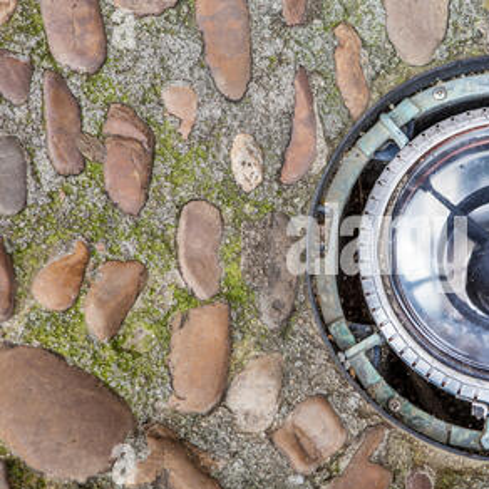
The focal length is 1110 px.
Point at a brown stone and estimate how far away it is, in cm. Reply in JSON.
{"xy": [270, 268], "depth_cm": 92.5}
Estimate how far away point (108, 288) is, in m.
0.893
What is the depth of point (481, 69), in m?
0.971
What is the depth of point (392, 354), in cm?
100.0
